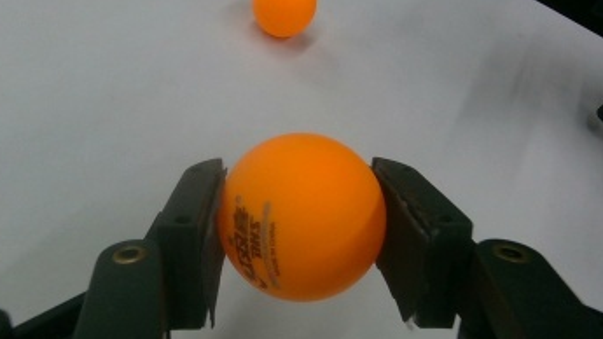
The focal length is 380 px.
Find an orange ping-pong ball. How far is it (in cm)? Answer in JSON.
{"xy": [303, 212], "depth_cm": 6.7}
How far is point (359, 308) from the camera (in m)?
0.15
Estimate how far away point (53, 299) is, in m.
0.13
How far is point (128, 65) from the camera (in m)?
0.20
